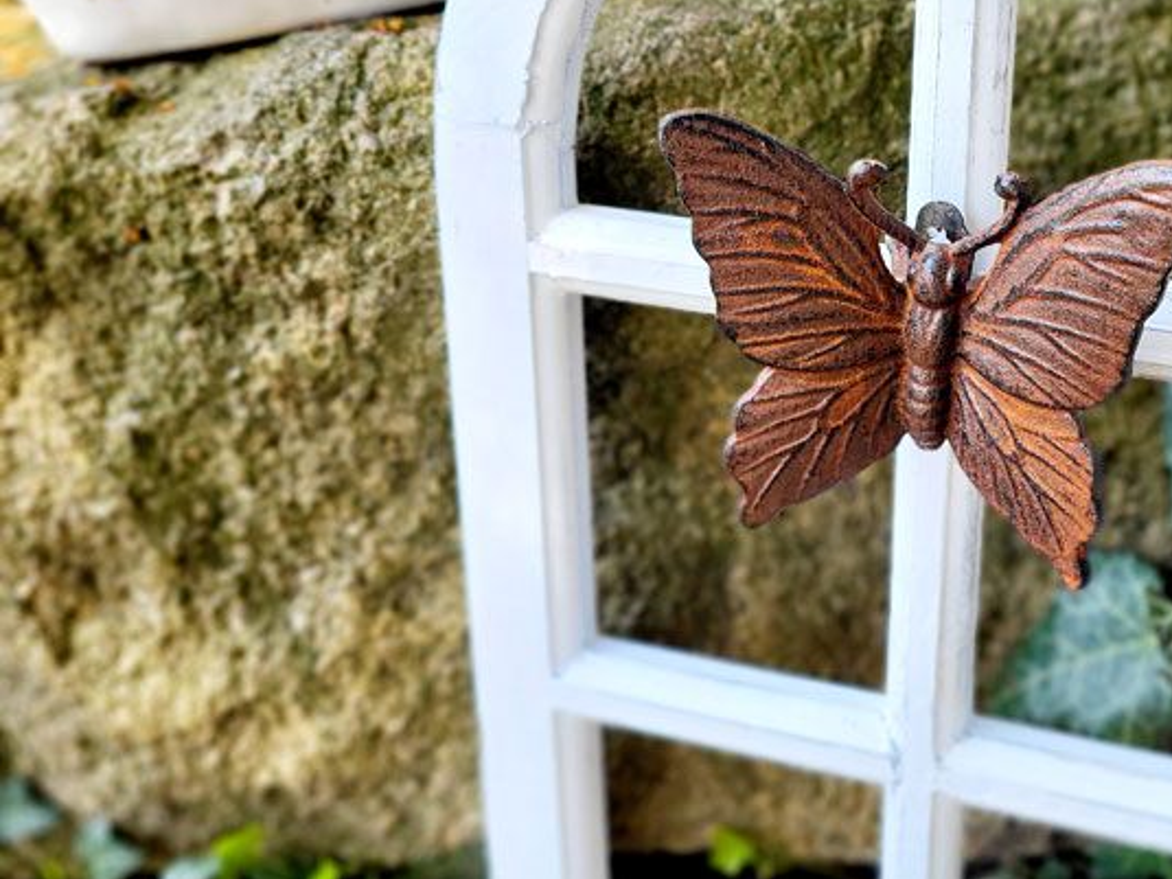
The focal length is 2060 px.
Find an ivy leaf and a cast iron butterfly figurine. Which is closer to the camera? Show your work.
Ivy leaf: at (1098, 658), depth: about 61.6 cm
Cast iron butterfly figurine: at (925, 321), depth: about 44.8 cm
Compare the depths: 44.8 < 61.6
Closer: cast iron butterfly figurine
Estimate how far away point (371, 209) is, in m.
0.551
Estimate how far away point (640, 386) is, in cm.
59.6
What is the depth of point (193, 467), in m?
0.594
